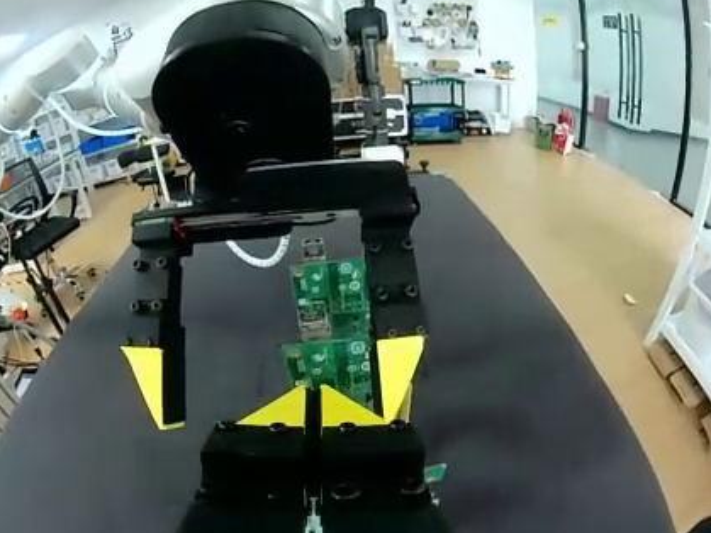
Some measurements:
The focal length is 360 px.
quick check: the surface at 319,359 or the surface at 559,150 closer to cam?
the surface at 319,359
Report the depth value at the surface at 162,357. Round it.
13 cm
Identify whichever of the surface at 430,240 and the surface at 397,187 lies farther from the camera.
the surface at 430,240
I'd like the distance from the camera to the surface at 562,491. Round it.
21 cm
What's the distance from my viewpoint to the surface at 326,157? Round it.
16 cm
